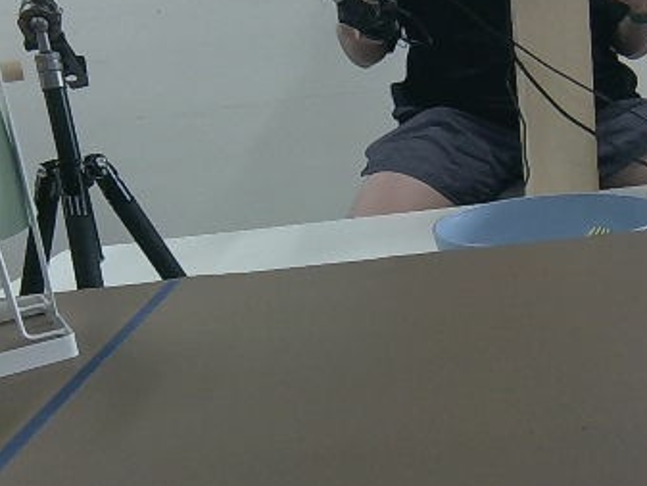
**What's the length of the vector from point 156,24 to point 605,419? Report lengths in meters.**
~2.203 m.

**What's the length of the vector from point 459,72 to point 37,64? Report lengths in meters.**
~0.877 m.

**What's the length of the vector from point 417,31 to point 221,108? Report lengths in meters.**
~0.938 m.

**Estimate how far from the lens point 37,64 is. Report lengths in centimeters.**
~83.7 cm.

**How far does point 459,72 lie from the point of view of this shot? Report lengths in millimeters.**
~1550 mm.

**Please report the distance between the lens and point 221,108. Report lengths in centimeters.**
~242.5 cm.

